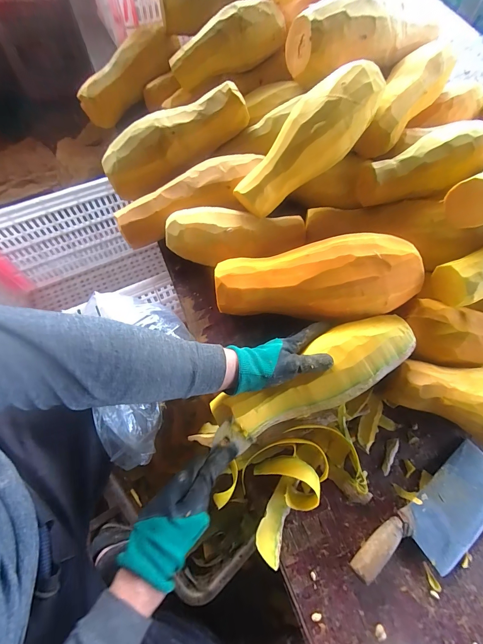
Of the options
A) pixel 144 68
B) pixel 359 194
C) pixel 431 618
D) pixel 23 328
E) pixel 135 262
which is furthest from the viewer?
pixel 135 262

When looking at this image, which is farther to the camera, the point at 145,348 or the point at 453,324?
the point at 453,324

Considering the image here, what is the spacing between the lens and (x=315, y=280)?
472 mm

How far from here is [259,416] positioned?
1.453 feet

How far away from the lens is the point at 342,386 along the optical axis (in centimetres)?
44.5

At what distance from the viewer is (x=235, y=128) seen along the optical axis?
616mm

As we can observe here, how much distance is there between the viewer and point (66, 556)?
37.4 cm

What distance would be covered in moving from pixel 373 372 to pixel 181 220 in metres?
0.41

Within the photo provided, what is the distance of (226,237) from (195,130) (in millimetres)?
244

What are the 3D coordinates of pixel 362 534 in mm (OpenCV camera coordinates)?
(177, 310, 439)

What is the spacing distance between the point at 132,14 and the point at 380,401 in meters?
1.08

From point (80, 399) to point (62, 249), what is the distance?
754 millimetres

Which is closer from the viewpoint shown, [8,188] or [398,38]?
[398,38]

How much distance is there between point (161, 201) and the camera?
58.4cm

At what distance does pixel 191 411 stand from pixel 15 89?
138.1cm

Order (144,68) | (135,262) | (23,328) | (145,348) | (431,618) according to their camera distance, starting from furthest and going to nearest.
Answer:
(135,262)
(144,68)
(431,618)
(145,348)
(23,328)

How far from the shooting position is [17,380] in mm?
256

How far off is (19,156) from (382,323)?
4.551ft

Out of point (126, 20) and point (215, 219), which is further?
point (126, 20)

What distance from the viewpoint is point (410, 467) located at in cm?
47.7

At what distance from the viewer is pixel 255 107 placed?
0.64 m

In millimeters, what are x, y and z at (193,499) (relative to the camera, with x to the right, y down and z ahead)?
(-60, 223, 377)

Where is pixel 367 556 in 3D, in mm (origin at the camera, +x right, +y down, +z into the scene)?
(172, 319, 409)
